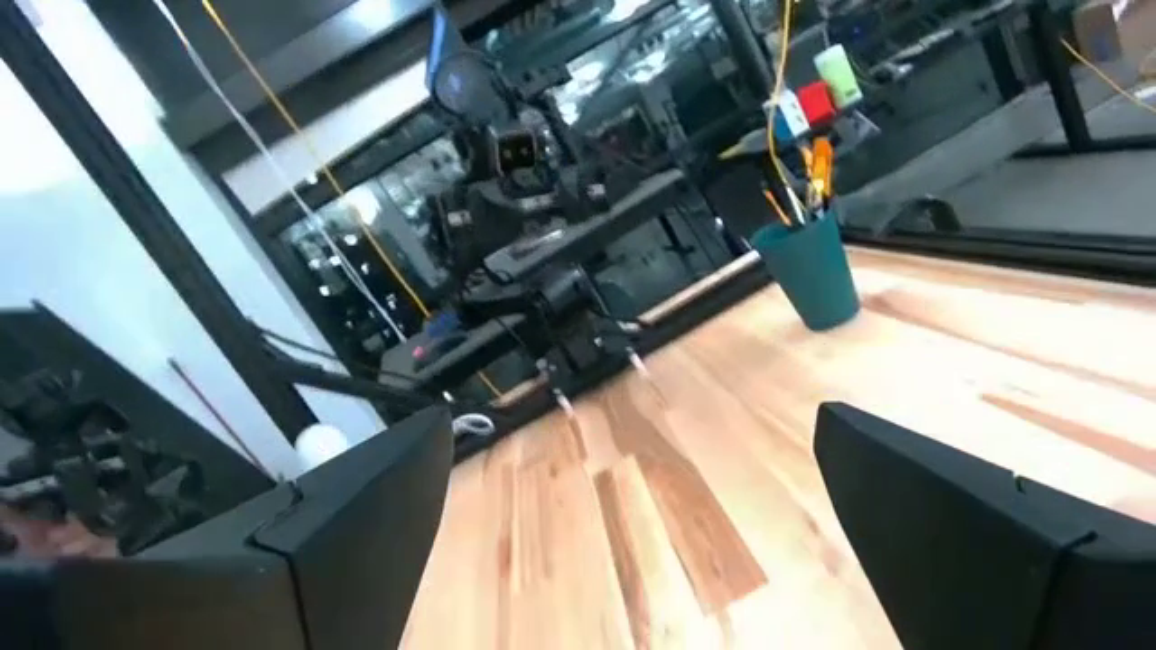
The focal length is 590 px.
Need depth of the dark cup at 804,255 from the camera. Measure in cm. Somewhere near 54.2 cm.
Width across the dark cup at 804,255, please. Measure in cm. About 6.5 cm, judging by the image.
